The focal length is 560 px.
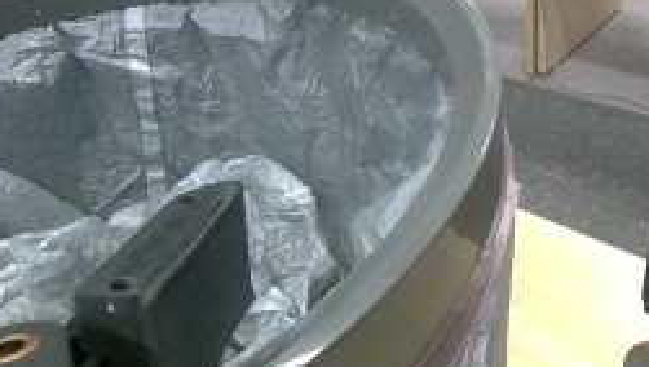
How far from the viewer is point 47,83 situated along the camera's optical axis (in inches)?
10.24

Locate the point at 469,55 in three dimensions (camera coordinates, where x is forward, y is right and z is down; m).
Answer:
(0.138, 0.037, -0.032)

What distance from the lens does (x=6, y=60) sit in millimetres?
256

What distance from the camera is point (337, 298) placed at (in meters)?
0.085

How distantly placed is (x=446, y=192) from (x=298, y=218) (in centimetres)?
15.7

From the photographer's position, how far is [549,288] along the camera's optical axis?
15.91 inches

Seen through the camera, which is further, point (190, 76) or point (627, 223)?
point (627, 223)

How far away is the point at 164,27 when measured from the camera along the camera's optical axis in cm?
26.4

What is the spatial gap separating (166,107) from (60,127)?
0.150 feet

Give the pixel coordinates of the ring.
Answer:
(417, 293)

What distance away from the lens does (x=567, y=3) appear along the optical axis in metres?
1.685

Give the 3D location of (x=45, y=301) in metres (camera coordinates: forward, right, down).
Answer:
(0.220, -0.101, 0.043)

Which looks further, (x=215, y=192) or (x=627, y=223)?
(x=627, y=223)

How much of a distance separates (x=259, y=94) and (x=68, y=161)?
0.301 ft

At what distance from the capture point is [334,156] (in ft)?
0.822

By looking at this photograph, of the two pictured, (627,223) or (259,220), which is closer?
(259,220)

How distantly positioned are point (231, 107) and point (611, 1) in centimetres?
201.0

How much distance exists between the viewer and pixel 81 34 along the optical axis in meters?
0.263
